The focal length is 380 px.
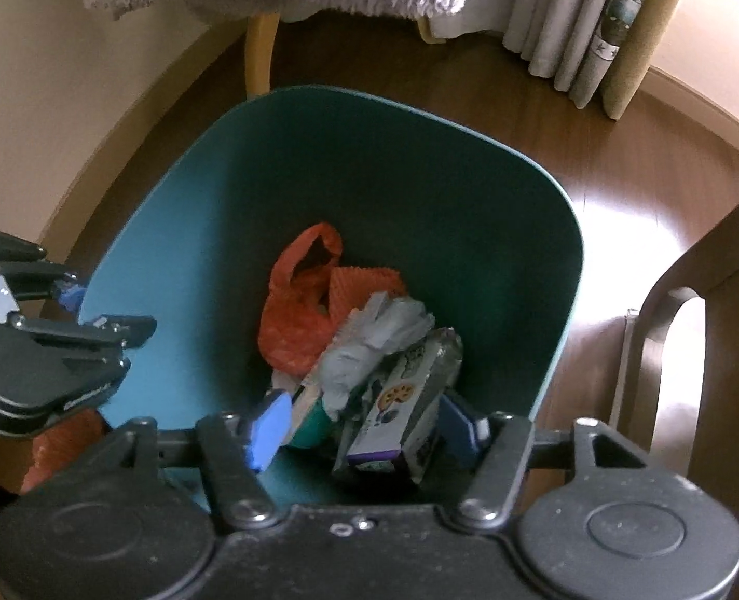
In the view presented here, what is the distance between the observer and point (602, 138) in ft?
1.732

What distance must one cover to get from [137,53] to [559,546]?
0.726 metres

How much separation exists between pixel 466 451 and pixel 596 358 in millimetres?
404

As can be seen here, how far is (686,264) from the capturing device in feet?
1.224

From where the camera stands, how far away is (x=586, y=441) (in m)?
0.076

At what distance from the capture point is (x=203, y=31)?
1.803ft

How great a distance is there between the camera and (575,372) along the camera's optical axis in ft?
1.339

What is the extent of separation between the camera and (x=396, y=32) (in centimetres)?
63.8

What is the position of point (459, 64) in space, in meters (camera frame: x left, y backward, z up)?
(-0.163, -0.594, 0.427)

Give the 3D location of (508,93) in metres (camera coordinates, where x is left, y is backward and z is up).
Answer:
(-0.239, -0.565, 0.355)

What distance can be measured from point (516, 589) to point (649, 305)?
51.3cm

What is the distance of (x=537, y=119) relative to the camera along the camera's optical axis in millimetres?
543

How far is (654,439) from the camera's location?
0.330 m

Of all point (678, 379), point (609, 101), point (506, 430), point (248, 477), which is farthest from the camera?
point (609, 101)

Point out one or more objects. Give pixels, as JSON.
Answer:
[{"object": "teal bin", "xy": [541, 287]}, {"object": "orange plastic bag", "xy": [297, 313]}, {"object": "crumpled grey-white paper wad", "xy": [370, 339]}, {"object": "printed snack packet", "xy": [401, 412]}]

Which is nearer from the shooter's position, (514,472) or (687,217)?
(514,472)

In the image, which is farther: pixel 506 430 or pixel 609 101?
pixel 609 101

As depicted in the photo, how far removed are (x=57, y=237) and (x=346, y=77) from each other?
55.3cm
